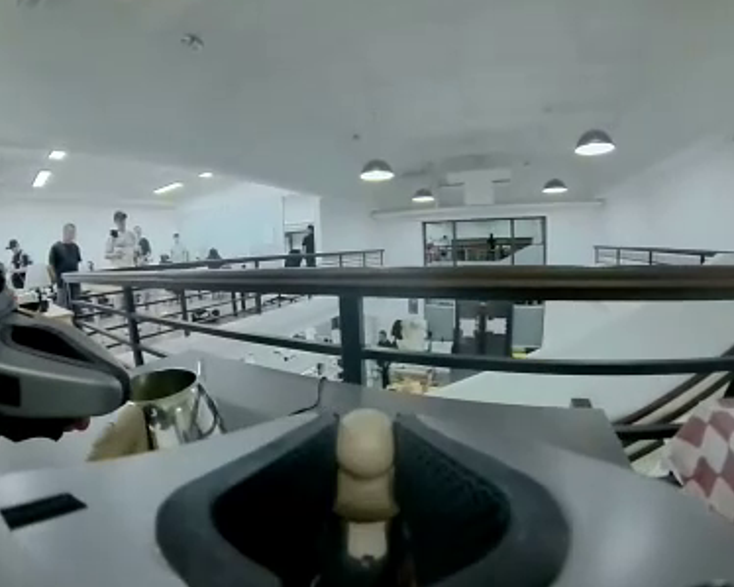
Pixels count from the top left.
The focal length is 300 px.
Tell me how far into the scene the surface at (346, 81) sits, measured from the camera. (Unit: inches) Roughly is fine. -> It's roughly 133 inches from the lens.
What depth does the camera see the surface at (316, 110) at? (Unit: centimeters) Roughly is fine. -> I'd say 383 centimeters.
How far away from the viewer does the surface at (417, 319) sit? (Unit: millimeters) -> Estimated at 8267 millimeters.
